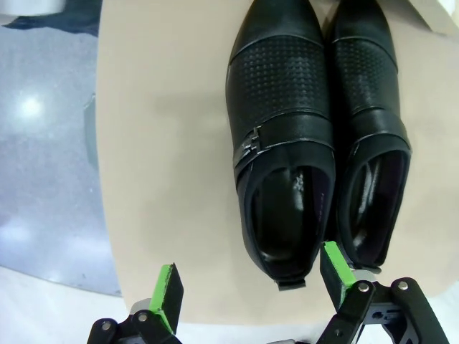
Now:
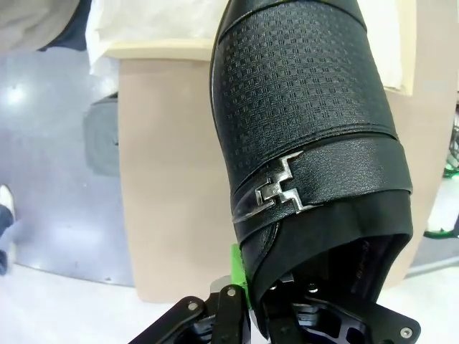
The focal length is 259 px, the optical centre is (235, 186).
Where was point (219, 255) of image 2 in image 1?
[235, 255]
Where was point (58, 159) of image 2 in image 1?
[64, 163]
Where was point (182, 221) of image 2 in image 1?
[181, 205]
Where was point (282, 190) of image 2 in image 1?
moved
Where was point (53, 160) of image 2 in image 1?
[59, 164]
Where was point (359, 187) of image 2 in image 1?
moved
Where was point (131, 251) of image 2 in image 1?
[114, 248]
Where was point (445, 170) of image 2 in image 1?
out of view
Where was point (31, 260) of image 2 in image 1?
[40, 271]
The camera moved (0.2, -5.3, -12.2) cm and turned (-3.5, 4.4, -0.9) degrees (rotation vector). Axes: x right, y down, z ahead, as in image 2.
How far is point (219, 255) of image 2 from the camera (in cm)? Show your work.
Match in image 1: (235, 255)
Lens distortion: small
Corrected for the turn = (235, 255) rotated by (3.5, -4.4, 0.9) degrees = (214, 238)
Shift in y = 238 - 255 = -17 px
Pixels from centre = 238 - 186 = 52 px
Depth = (focal length * move down - pixels from centre * move ahead) / shift = (259 * (-5.3) - 52 * (-12.2)) / (-17) = (-1372.7 - (-634.4)) / (-17) = -738.3 / (-17) = 43.4 cm
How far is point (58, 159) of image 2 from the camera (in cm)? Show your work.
Match in image 1: (64, 163)
Lens distortion: too large to triangulate
Depth: about 116.0 cm
